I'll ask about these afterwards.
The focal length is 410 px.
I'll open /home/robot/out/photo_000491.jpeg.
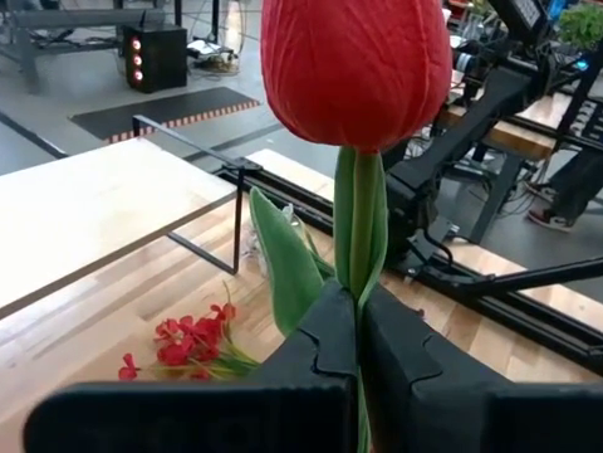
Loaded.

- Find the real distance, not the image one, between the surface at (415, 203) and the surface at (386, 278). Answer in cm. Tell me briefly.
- Straight line: 13.1 centimetres.
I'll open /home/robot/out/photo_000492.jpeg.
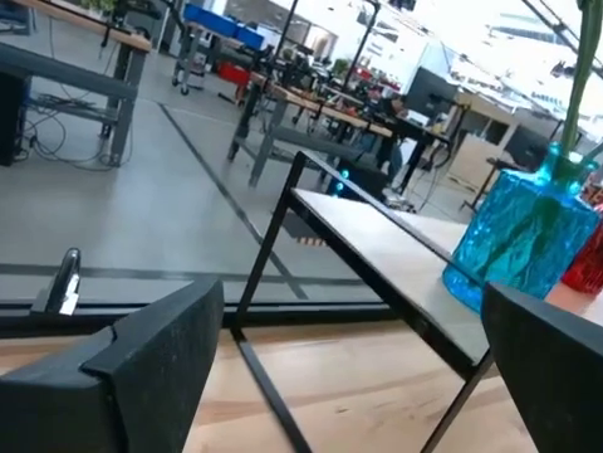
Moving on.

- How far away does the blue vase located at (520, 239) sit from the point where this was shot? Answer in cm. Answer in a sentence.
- I'd say 23.8 centimetres.
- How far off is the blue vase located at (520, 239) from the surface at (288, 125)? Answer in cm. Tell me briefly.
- Roughly 352.5 centimetres in a straight line.
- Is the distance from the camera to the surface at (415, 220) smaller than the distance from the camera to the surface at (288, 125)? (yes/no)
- yes
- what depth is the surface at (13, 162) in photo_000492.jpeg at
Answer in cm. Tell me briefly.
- Somewhere near 229.9 centimetres.
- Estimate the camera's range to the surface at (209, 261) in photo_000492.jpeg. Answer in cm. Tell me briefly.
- Looks like 216.2 centimetres.
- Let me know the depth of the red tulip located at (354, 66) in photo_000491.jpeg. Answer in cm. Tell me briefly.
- Around 8.0 centimetres.
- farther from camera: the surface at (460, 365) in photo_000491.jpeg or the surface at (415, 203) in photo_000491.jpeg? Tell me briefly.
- the surface at (415, 203) in photo_000491.jpeg
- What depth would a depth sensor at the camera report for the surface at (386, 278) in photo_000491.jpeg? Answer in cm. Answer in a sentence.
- I'd say 64.9 centimetres.
